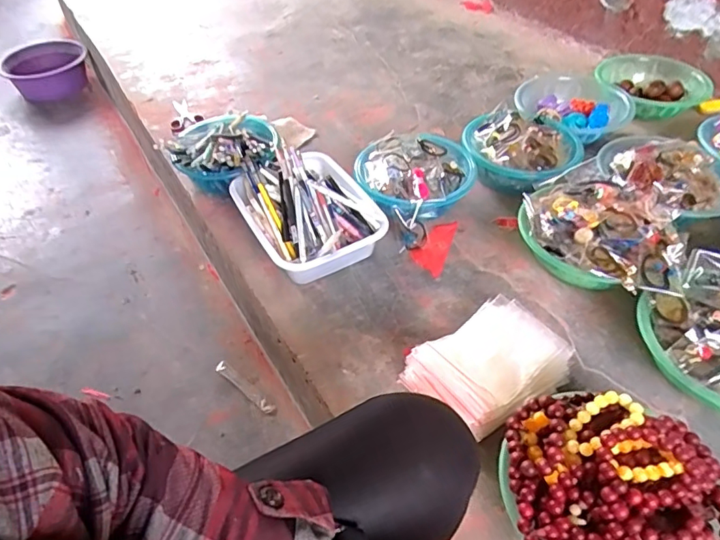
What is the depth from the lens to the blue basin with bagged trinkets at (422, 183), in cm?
97.9
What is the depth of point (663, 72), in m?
1.155
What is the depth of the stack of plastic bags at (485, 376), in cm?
71.3
